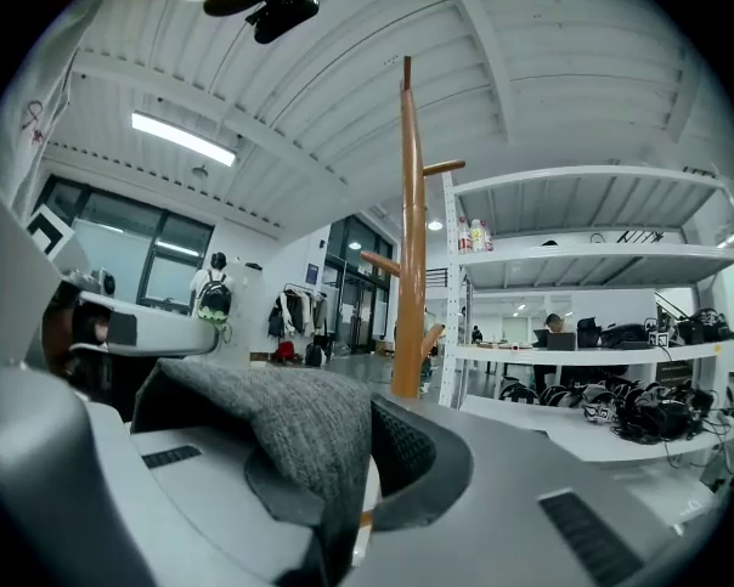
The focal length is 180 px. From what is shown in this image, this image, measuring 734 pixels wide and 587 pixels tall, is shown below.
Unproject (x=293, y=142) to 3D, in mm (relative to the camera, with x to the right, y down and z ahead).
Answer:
(-765, -1609, 1558)

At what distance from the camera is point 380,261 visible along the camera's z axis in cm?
25.0

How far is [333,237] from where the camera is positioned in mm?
4854

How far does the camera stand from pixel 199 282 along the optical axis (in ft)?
5.11

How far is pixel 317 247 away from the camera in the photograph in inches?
160.46

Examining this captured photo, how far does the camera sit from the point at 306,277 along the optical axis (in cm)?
382.8

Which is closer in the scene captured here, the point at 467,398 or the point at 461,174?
the point at 467,398

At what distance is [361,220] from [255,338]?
4.74m

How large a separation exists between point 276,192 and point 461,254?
8.823ft

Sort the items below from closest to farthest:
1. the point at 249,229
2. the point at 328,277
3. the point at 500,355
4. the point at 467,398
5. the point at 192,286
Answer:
the point at 500,355, the point at 467,398, the point at 192,286, the point at 249,229, the point at 328,277

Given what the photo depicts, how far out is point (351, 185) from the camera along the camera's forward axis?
218.9cm

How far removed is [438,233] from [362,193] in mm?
5851

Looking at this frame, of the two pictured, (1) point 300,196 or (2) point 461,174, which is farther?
(1) point 300,196

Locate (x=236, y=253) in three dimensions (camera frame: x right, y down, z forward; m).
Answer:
(-2.261, -0.718, 2.744)

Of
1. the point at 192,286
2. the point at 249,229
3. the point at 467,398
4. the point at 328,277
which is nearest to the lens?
the point at 467,398

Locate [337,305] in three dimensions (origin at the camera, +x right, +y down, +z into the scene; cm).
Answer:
(-81.2, 33.2, 493.0)

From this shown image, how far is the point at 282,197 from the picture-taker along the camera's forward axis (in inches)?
96.77

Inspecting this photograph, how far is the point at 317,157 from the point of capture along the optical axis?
176.7cm

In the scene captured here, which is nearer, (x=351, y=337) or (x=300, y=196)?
(x=300, y=196)

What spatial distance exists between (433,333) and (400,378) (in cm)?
8.3

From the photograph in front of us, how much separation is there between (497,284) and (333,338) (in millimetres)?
4324

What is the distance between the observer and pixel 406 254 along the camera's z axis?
0.21 metres

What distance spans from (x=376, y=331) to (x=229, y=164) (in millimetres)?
5779
